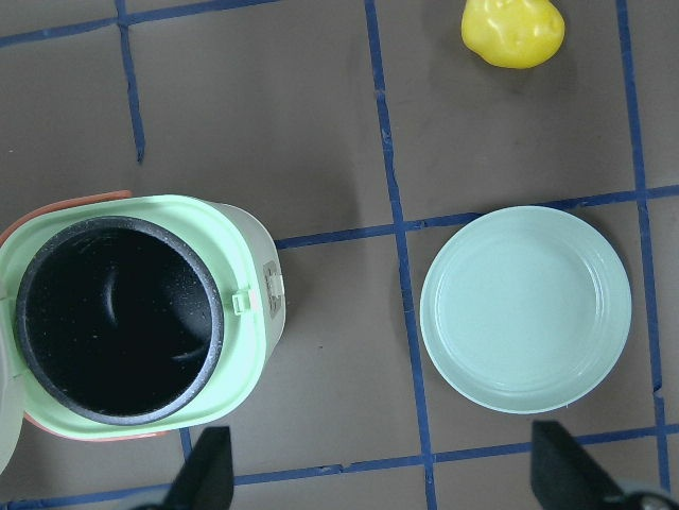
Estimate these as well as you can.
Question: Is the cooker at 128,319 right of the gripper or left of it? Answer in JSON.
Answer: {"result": "left"}

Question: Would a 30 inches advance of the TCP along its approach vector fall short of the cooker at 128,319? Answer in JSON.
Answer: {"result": false}

